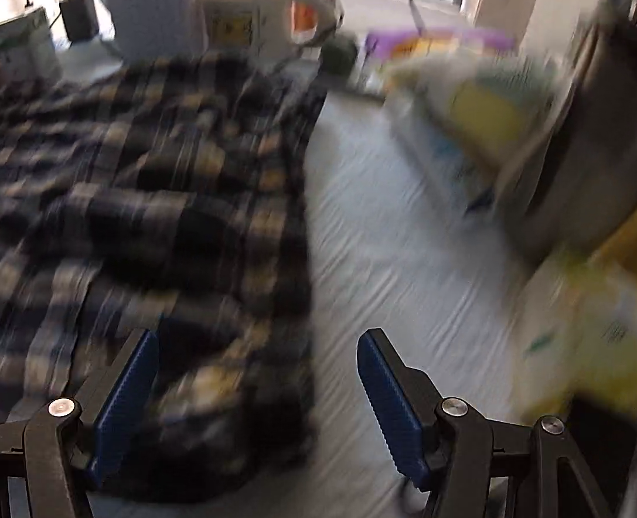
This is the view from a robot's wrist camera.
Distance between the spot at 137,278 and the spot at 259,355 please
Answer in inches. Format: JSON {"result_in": 2.8}
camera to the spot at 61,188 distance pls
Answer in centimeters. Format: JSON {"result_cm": 19.0}
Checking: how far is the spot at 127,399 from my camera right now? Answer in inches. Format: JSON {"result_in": 3.1}
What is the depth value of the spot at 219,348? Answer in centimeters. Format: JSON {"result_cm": 14.9}
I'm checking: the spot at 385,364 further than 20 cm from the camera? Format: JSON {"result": false}
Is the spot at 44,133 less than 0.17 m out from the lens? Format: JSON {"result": false}
